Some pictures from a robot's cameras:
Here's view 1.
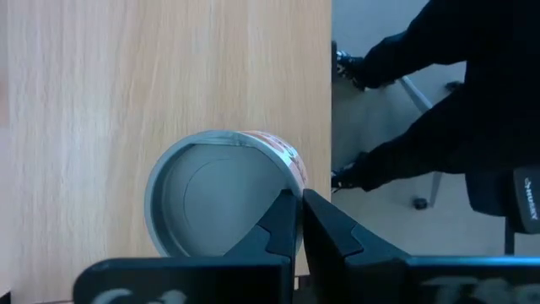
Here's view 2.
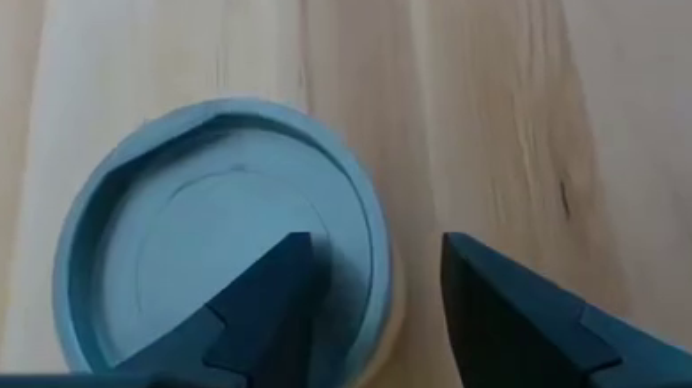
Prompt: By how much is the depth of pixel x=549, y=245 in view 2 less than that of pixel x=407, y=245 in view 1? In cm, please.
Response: 102.6

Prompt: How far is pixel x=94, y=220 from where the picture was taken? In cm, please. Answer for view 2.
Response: 12.0

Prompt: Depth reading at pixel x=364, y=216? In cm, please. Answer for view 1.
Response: 112.9

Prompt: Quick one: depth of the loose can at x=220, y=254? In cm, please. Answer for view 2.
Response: 11.7

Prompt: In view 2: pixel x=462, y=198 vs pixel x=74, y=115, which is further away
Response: pixel x=74, y=115

